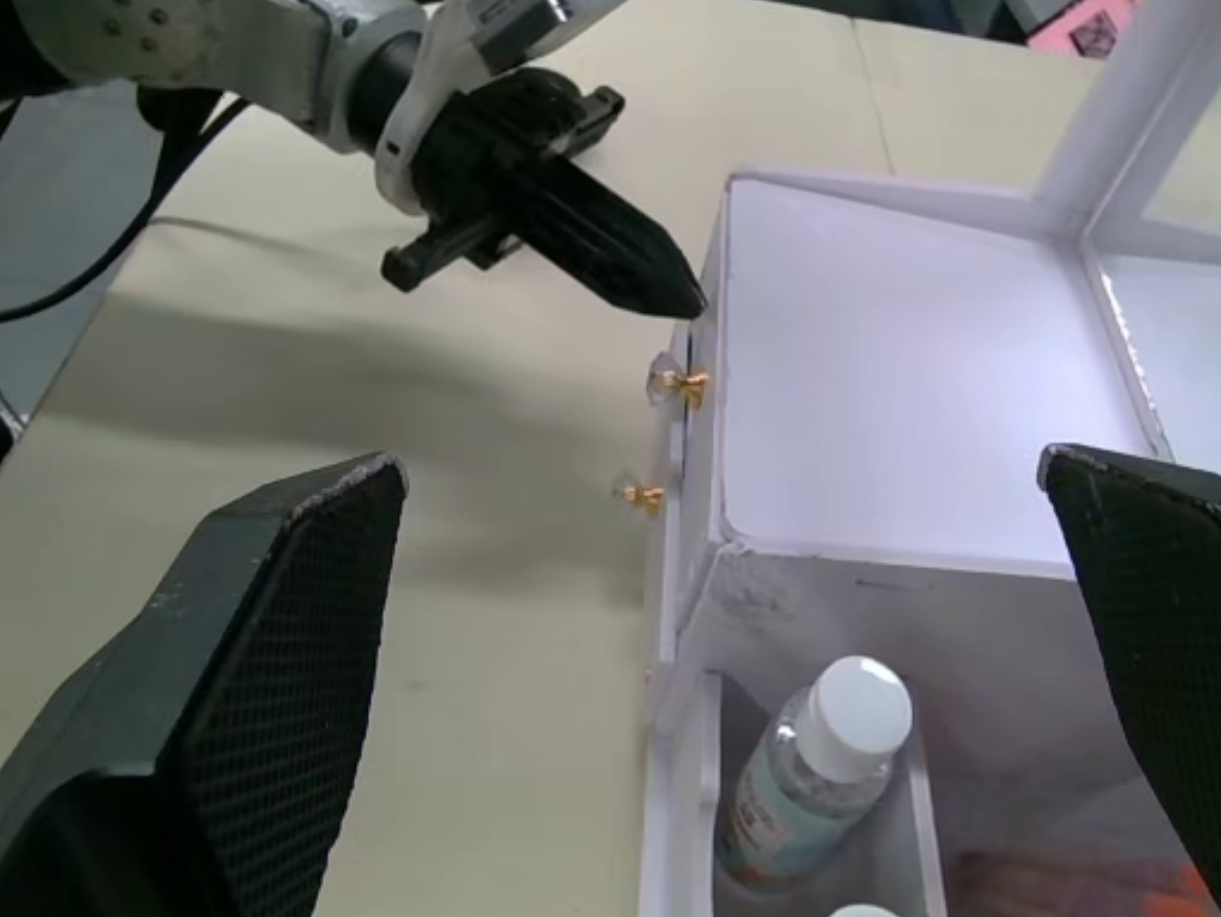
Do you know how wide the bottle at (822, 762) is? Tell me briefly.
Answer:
About 0.027 m.
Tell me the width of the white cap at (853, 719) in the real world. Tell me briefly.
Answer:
About 0.021 m, judging by the image.
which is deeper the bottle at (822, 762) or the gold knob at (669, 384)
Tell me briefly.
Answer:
The gold knob, I'd say.
